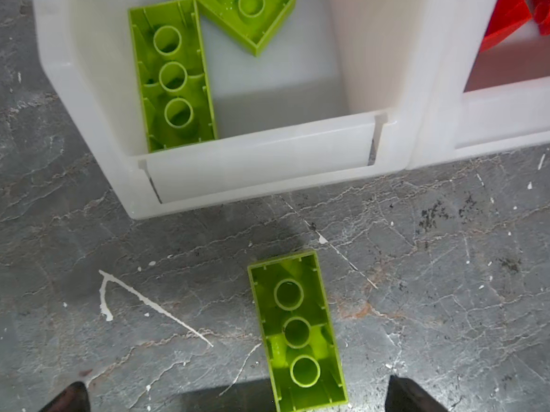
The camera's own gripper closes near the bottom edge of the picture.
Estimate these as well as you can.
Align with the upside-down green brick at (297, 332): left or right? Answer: right
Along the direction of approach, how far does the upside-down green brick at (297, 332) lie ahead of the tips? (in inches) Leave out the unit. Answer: 1.8
